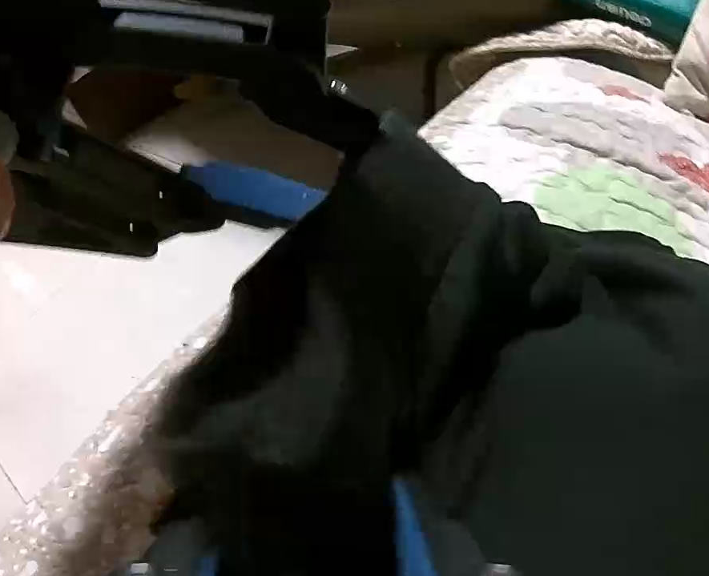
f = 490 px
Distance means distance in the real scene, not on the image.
Going straight from the spot at pixel [493, 87] to the spot at pixel [37, 348] covers 0.691 metres.
From the viewpoint of this photo, the spot at pixel [445, 195] is 0.140 metres away.
The estimated depth of the spot at pixel [37, 348] from the camera is 0.630 metres.
Of the two, the spot at pixel [493, 87] and the spot at pixel [14, 90], the farther is the spot at pixel [493, 87].
The distance between the lens and the spot at pixel [54, 199] is 0.130 metres.
Straight-line distance, the spot at pixel [14, 90] to the spot at pixel [54, 199]: 0.054 metres.
Subtracting the depth of the spot at pixel [440, 302] from that of the spot at pixel [24, 419] gives 0.410 metres.
